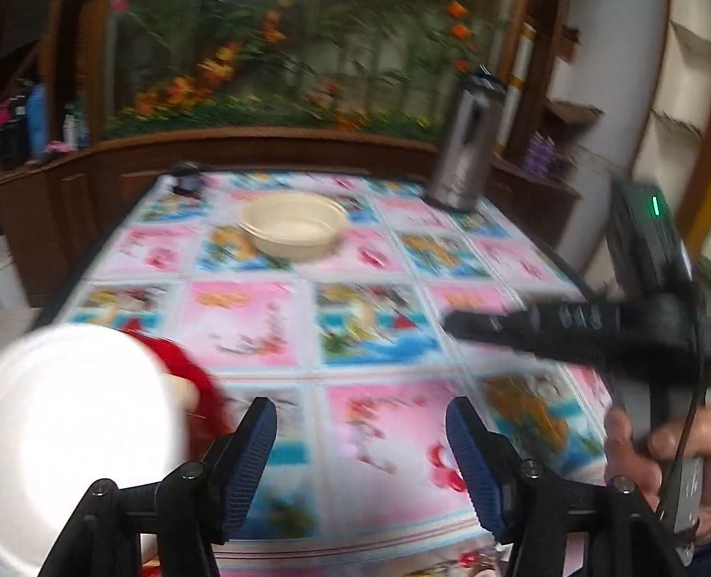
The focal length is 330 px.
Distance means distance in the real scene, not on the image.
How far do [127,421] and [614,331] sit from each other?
23.3 cm

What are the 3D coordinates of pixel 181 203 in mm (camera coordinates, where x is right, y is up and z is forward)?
(-314, 158, 535)

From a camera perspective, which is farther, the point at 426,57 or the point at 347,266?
the point at 426,57

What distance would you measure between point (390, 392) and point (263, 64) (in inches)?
53.42

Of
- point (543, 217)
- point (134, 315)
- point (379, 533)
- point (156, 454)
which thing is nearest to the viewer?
point (156, 454)

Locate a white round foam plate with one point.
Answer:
(65, 437)

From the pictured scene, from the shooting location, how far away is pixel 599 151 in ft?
4.34

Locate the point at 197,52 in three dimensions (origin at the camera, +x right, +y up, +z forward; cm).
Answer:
(-63.1, 96.2, 97.6)

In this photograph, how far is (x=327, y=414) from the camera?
0.833 feet

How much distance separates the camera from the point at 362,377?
291 millimetres

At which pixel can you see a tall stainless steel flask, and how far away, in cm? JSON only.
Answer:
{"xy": [463, 156], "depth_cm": 59.9}

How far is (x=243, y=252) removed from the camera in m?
0.43

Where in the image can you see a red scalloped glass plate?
(190, 378)

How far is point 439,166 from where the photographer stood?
0.64m

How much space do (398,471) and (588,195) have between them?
185.4cm

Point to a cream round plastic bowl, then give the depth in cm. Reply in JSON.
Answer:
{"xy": [294, 223], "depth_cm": 49.7}

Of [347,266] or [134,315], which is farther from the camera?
[347,266]

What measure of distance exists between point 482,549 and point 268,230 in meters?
0.46

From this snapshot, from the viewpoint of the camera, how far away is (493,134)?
1.873ft

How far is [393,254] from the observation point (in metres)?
0.48

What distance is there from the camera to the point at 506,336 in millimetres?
172
